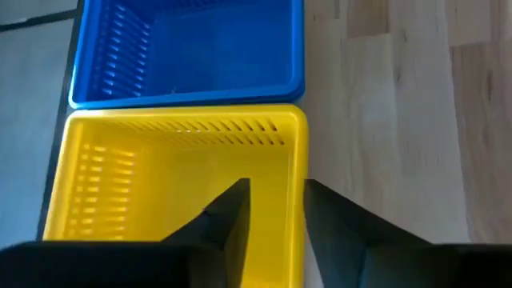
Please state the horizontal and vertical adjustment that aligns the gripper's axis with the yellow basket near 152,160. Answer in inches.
left 4.0, then down 1.2
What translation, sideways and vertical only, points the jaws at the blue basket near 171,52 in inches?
left 3.8, then up 2.2
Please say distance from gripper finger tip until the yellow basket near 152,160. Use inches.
5.9
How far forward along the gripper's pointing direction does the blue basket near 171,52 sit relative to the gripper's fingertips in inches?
6.8
